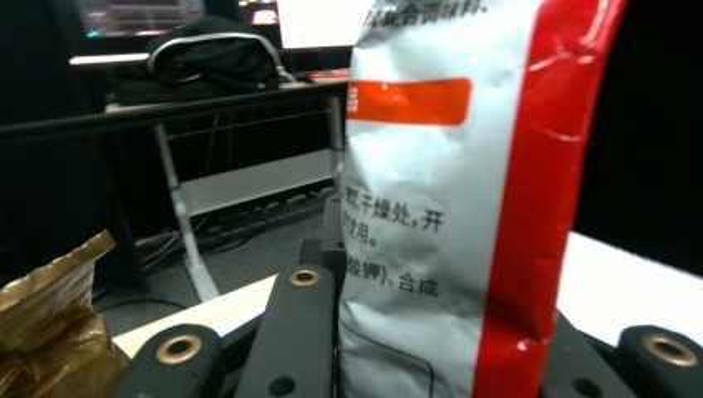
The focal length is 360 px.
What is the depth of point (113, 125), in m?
0.813
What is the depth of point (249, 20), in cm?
135.5
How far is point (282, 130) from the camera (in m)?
1.724
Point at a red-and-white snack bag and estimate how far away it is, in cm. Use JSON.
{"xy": [465, 206], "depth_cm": 5.8}
